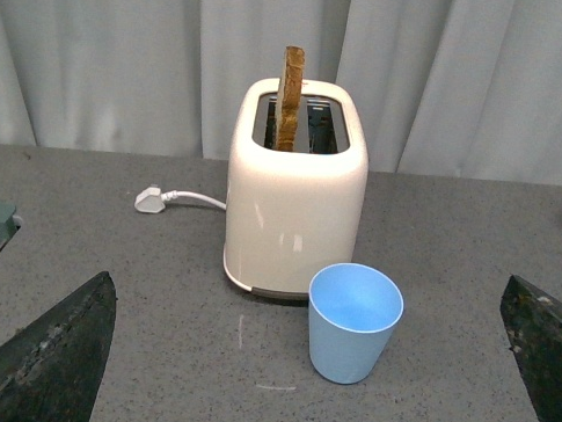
Q: What's the camera depth reading for pixel [78, 320]? Roughly is fine. Reply in plain English.
A: 8cm from the camera.
Q: Distance of pixel [185, 137] relative to pixel [283, 35]? Roughly is fine. Reply in plain English.
A: 22cm or so.
Q: I need to know which of pixel [256, 259] and pixel [235, 0] is farther from the camera. Reply in plain English.
A: Pixel [235, 0] is deeper.
Q: Pixel [185, 137] or pixel [283, 35]: which one is nearer the camera? Reply in plain English.
A: I'd say pixel [283, 35].
Q: Is pixel [474, 249] out past 40cm from the camera? True or false?
A: true
Q: Give me the range from the camera to pixel [261, 408]. Roughly is fine. Reply in plain English.
A: 38cm.
